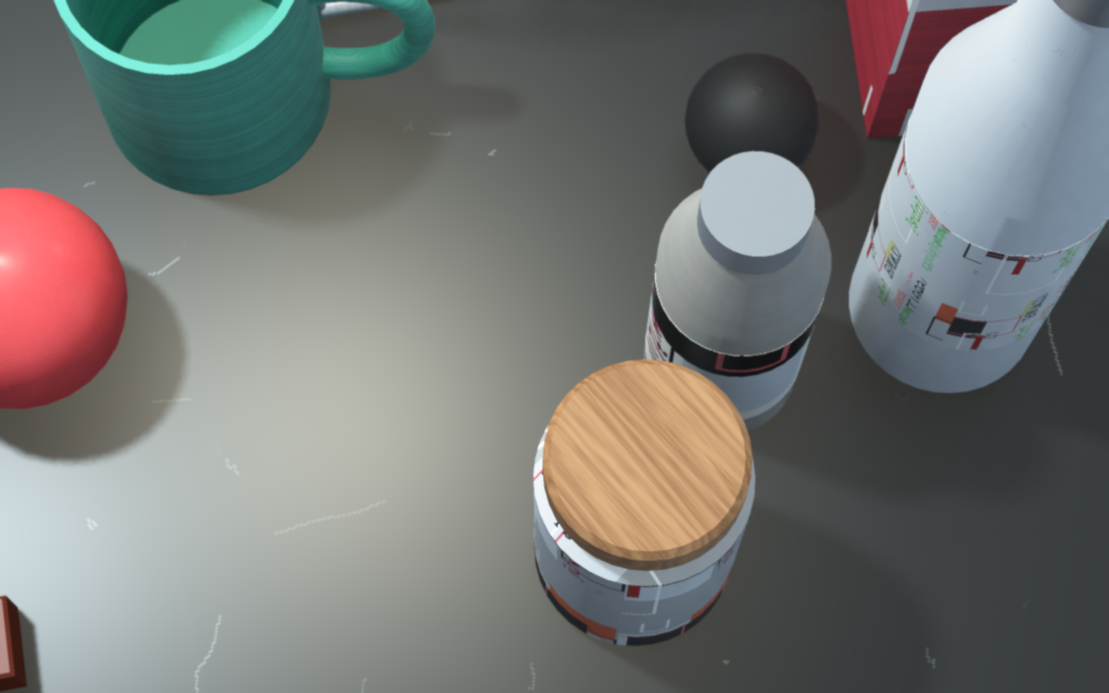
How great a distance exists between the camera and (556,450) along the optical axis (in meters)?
0.576

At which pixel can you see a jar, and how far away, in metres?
(640, 501), 0.571 metres

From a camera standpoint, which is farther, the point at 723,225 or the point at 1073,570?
the point at 1073,570

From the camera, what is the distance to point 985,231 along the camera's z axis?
573 mm

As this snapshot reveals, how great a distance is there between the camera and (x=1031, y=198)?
0.554 meters

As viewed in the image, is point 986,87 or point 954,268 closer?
point 986,87

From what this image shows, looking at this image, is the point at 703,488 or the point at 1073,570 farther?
the point at 1073,570

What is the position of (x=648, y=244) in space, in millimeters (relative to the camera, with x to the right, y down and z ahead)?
(30, -33, 706)

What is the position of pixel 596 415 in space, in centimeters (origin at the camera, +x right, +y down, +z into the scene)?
(1.1, 1.8, 57.9)

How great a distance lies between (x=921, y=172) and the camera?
57.8 centimetres

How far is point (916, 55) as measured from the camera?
66.4 centimetres

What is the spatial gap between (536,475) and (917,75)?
0.612ft

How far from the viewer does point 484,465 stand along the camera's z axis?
68.1cm

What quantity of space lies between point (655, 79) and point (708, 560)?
203 mm

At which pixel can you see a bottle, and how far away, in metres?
(742,281), 0.586 metres

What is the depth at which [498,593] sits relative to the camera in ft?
2.189

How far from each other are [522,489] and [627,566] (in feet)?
0.354

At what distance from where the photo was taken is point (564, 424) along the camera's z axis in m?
0.578
